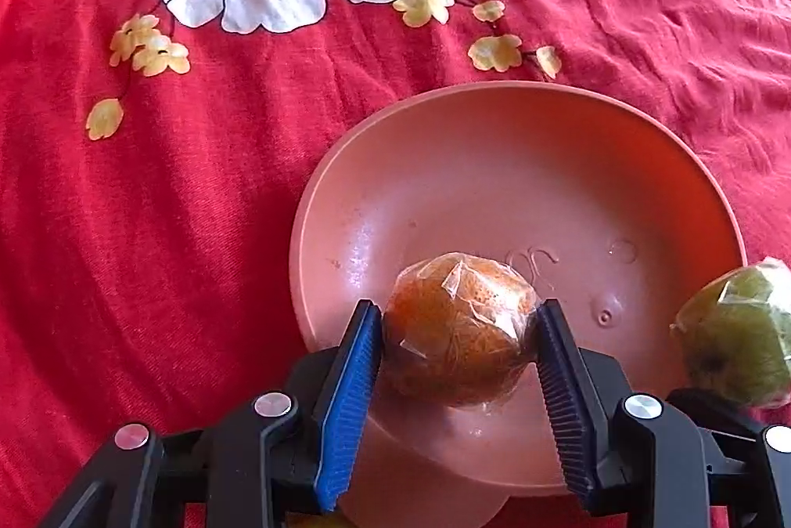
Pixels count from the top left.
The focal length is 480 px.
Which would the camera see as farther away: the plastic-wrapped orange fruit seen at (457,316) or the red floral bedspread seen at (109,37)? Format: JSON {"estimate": "red floral bedspread"}
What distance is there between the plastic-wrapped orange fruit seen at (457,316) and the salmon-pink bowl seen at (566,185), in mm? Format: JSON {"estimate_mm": 84}
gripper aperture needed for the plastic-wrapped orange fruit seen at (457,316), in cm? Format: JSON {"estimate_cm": 3.6}
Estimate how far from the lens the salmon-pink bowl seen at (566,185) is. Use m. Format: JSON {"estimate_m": 0.176}
